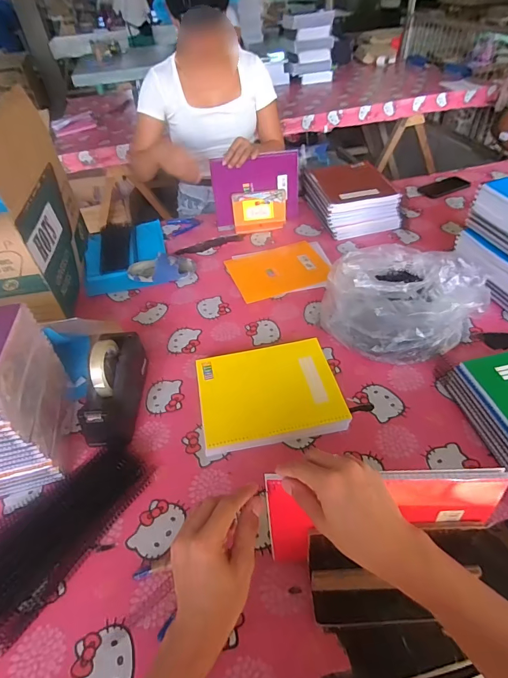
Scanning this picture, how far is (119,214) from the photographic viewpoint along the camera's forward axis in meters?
2.470

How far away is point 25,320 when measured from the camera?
62.5cm

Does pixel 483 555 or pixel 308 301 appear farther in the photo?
pixel 308 301

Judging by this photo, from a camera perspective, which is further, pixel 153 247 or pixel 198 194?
pixel 198 194

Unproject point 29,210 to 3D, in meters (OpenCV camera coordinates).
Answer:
(-0.485, -0.277, 0.834)

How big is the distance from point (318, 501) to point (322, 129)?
2.303 m

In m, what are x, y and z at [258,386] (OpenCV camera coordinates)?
(0.008, 0.091, 0.737)

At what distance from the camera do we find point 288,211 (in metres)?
1.214

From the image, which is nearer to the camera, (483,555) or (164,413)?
(483,555)

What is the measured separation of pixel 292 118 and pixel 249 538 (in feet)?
7.727

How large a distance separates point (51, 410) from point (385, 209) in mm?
990

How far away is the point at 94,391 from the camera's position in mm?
693

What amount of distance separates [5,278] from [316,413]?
2.326ft

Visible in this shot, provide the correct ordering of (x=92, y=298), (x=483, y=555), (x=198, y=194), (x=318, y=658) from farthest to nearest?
(x=198, y=194)
(x=92, y=298)
(x=483, y=555)
(x=318, y=658)

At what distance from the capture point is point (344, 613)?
0.493 metres

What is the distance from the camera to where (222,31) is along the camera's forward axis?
1.082 m

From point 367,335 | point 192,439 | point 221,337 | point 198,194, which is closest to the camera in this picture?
point 192,439

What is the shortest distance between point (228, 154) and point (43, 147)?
48.2 centimetres

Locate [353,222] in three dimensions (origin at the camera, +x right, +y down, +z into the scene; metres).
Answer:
(0.289, -0.337, 1.115)

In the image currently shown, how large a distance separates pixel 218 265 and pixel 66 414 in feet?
1.811

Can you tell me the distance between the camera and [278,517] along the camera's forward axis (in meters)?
0.556

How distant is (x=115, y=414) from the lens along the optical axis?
662 mm

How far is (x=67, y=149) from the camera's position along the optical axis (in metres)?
2.111
